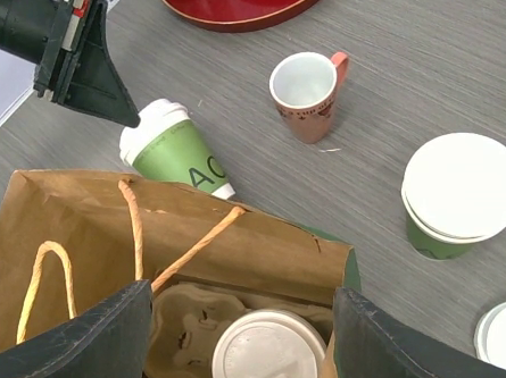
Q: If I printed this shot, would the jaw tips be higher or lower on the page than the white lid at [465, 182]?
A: Lower
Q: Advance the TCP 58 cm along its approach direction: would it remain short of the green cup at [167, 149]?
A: No
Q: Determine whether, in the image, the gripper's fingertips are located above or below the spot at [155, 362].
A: Above
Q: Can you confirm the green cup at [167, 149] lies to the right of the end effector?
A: No
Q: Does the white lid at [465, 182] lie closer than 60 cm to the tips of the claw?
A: Yes
